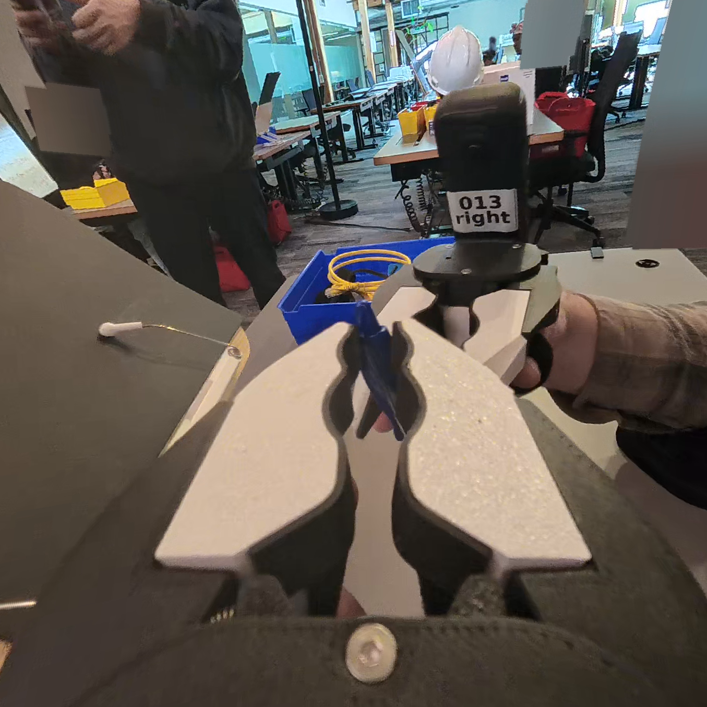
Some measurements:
Operator: From the camera's point of view, which is nearer: the point at column 506, row 518 or the point at column 17, row 155? Tell me briefly.
Robot: The point at column 506, row 518 is closer to the camera.
Operator: what is distance of the point at column 171, row 460 to the camera
Tell me briefly.
Robot: It's roughly 80 millimetres from the lens.
Operator: From the camera, how far is the point at column 155, row 468? Tell me briefly.
Robot: Depth: 79 millimetres.
Operator: How far does the camera sit from the point at column 279, row 206? Tell me briefly.
Robot: I'd say 3608 millimetres.
